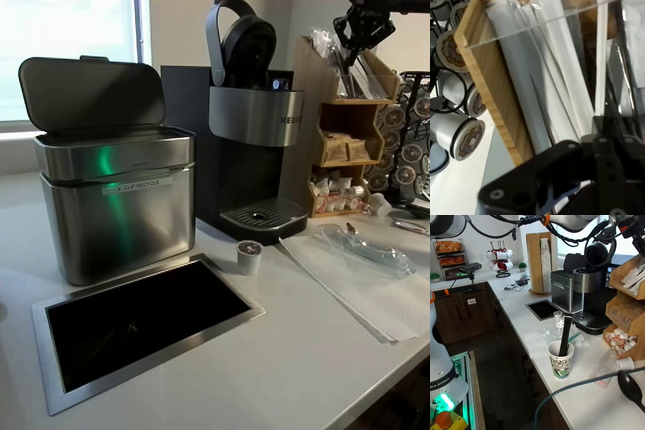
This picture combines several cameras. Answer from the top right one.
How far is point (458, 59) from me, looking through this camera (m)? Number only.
0.27
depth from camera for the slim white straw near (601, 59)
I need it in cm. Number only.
16
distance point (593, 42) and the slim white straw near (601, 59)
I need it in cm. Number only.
3
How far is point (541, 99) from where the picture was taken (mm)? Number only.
184
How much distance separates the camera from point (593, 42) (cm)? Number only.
18
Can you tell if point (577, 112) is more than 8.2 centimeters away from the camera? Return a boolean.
True
